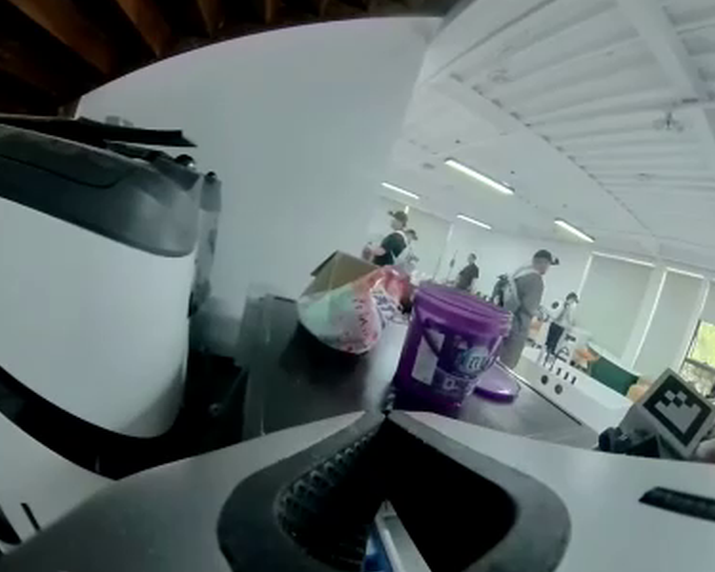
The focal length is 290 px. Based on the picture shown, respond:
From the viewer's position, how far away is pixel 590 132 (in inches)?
76.64

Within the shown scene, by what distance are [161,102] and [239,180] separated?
57.1 cm

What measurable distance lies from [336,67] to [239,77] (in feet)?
1.669

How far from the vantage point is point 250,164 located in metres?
1.362

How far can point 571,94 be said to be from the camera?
161.0 centimetres

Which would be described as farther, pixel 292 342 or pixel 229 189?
pixel 229 189

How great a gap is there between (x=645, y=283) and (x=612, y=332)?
1.156 m

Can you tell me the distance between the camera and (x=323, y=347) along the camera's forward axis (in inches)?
20.06

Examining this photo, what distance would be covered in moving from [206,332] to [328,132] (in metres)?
1.254

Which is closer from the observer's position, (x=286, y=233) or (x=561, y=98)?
(x=286, y=233)

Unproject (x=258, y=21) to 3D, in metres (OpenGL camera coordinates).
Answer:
(-0.529, 1.310, -1.093)

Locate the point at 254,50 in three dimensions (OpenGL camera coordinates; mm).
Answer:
(-543, 1172, -1161)

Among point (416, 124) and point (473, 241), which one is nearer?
point (416, 124)

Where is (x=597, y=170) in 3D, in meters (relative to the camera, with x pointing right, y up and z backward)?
(2.750, 1.312, -2.521)

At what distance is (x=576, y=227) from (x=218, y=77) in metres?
5.958

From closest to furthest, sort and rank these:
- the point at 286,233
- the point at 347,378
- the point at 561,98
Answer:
the point at 347,378, the point at 286,233, the point at 561,98

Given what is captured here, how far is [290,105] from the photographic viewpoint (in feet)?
4.322

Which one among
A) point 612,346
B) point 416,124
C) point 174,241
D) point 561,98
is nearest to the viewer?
point 174,241

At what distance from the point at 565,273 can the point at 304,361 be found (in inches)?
261.76

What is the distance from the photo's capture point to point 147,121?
1140 mm

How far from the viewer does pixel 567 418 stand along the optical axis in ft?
1.515

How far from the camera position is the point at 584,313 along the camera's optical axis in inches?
196.36

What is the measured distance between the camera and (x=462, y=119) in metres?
2.533
